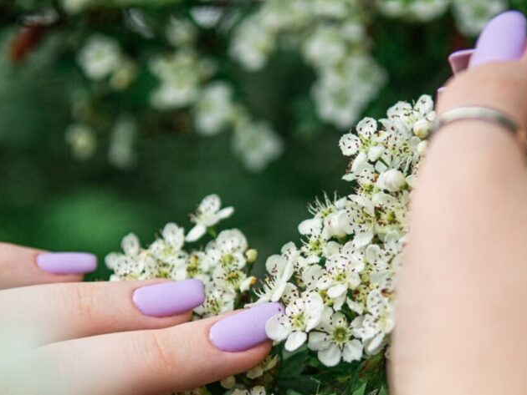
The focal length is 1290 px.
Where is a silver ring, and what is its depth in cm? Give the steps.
Pixel: (476, 115)
Edge pixels: (437, 117), (517, 123)
Apparent size = sqrt((517 - 437)^2 + (123 - 117)^2) = 80 px
Actual size ≈ 1.7 cm
Depth = focal length * actual size / apparent size = 1290 * 1.7 / 80 = 27.4 cm
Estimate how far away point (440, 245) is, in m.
0.26
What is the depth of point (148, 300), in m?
0.37
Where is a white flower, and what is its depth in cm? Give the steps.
Pixel: (375, 321)
Edge pixels: (367, 352), (381, 290)
Apparent size = sqrt((381 - 367)^2 + (352 - 290)^2) = 64 px
Actual size ≈ 1.5 cm
Depth = focal length * actual size / apparent size = 1290 * 1.5 / 64 = 30.2 cm
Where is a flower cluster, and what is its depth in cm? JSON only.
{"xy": [376, 238], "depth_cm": 32.9}
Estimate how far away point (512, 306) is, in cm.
25.5
